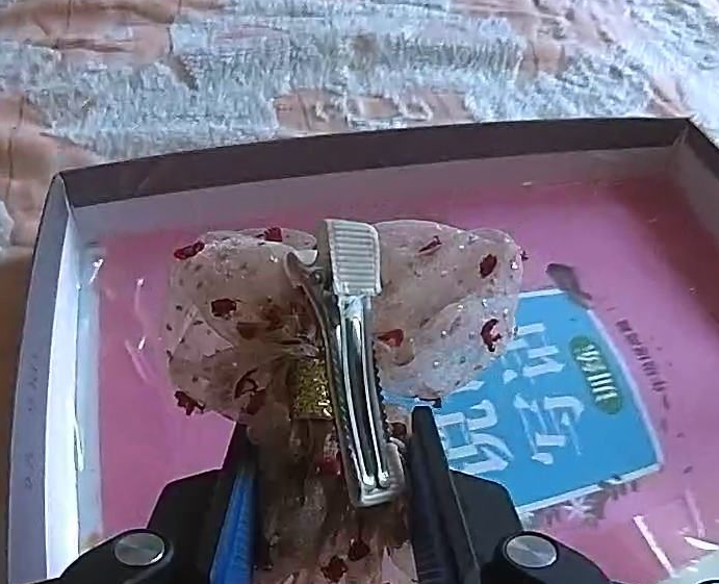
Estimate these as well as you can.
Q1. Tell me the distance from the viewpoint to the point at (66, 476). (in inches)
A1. 7.1 in.

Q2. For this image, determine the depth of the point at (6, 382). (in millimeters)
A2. 202 mm.

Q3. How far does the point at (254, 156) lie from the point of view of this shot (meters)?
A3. 0.249 m.

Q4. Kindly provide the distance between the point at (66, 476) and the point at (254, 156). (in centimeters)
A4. 14.1 cm.

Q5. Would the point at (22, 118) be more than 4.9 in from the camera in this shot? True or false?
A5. True.

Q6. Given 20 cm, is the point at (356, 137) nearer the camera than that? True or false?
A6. False.

